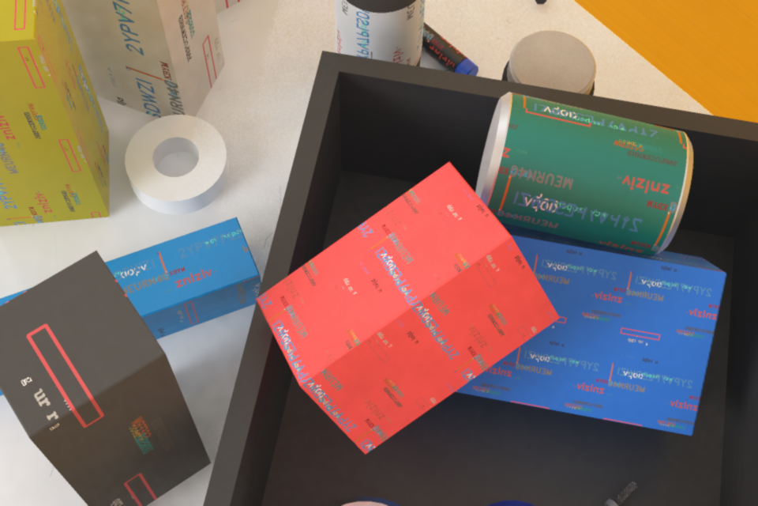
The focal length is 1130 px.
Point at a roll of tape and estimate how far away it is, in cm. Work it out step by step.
Position in the image: (166, 143)
Edge pixels: (129, 180), (225, 148)
Span in pixels = √((225 - 129)² + (180 - 148)²) = 101 px
Real span ≈ 6.8 cm
Distance from the camera = focal length · real span / span in pixels = 1130 · 6.8 / 101 = 76.1 cm
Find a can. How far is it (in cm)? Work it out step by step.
Position in the image: (585, 174)
Edge pixels: (571, 237), (599, 112)
Span in pixels = √((599 - 571)² + (237 - 112)²) = 128 px
Real span ≈ 7.2 cm
Distance from the camera = focal length · real span / span in pixels = 1130 · 7.2 / 128 = 63.6 cm
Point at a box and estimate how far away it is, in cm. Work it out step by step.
Position in the image: (96, 388)
Edge pixels: (27, 433), (163, 352)
Span in pixels = √((163 - 27)² + (433 - 352)²) = 158 px
Real span ≈ 7.1 cm
Distance from the camera = focal length · real span / span in pixels = 1130 · 7.1 / 158 = 50.8 cm
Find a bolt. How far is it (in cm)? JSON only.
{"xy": [621, 496], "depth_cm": 68.3}
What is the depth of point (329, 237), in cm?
76.6
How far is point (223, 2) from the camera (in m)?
0.846
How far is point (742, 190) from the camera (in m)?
0.717
